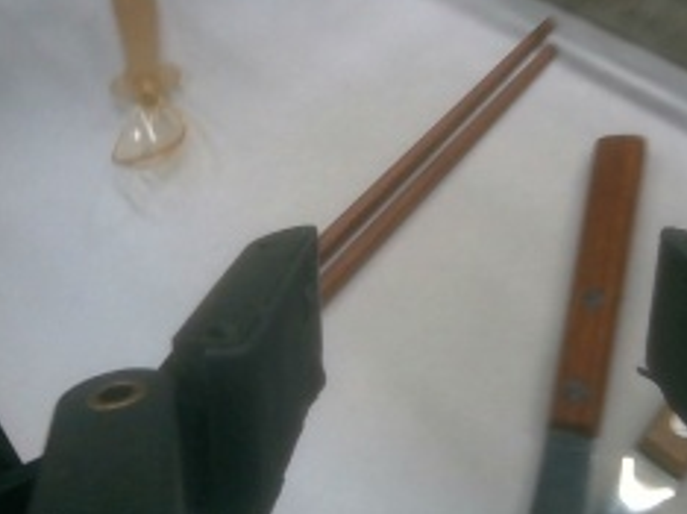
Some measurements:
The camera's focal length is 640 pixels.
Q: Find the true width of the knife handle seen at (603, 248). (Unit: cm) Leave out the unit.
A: 1.4
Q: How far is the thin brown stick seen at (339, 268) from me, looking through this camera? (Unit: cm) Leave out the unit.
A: 20.4
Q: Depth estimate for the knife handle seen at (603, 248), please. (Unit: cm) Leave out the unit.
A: 18.6
